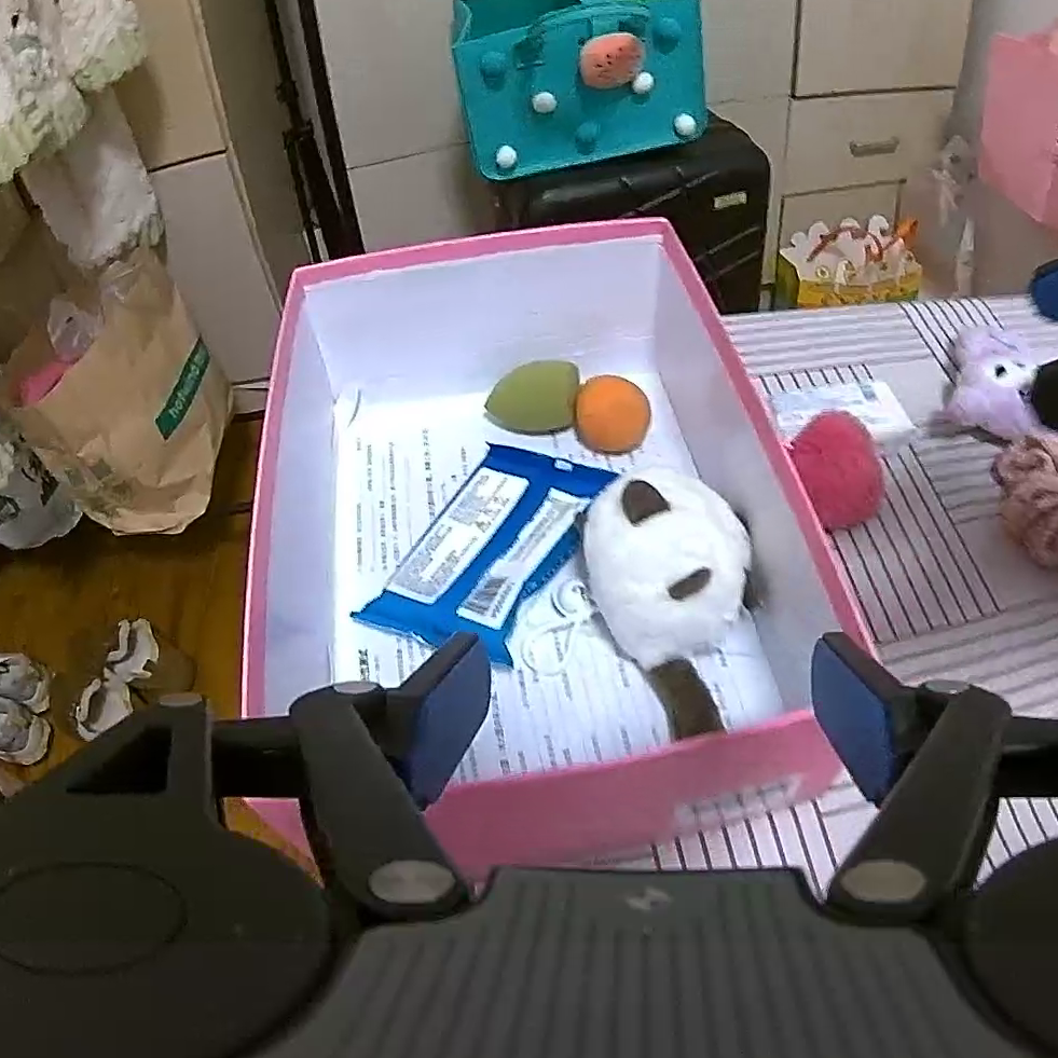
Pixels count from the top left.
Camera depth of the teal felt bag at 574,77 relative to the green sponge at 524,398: farther.
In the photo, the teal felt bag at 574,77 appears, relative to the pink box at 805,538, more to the left.
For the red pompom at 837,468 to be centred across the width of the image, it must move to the left.
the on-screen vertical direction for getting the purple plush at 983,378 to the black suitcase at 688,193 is up
